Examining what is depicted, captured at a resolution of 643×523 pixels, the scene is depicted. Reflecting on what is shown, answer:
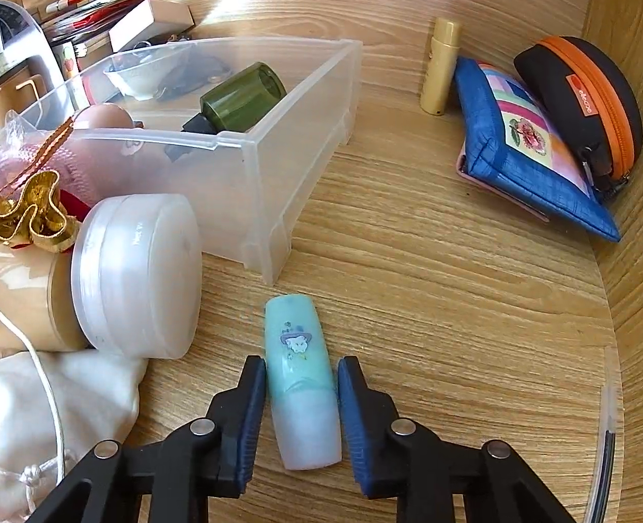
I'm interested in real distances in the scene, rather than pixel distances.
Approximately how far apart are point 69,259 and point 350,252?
0.445 feet

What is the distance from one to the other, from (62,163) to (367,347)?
0.592 feet

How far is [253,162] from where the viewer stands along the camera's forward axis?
10.0 centimetres

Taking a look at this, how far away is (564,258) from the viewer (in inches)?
7.07

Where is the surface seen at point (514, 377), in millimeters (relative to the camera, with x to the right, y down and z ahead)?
(96, 54, 129)

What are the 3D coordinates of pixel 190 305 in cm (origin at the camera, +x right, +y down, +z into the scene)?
(-5.3, 1.7, 12.2)

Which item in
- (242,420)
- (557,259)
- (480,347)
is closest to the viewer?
(242,420)

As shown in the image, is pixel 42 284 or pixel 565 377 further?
pixel 565 377

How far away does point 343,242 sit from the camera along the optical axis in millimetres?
171

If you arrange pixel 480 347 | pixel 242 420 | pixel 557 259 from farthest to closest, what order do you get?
pixel 557 259 > pixel 480 347 > pixel 242 420

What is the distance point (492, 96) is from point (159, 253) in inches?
8.87

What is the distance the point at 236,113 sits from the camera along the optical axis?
0.20m

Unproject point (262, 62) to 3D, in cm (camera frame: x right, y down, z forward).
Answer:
(-4.1, -14.9, 20.2)

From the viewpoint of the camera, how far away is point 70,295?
0.10 metres

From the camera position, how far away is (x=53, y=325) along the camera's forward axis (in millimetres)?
92

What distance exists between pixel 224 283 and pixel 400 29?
30.3 cm

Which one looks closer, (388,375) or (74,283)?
(74,283)

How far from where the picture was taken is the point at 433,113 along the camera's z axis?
0.916ft

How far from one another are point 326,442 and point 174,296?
75mm

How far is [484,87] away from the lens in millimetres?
193

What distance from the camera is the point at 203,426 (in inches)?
2.72

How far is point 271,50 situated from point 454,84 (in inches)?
6.76

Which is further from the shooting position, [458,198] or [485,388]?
[458,198]
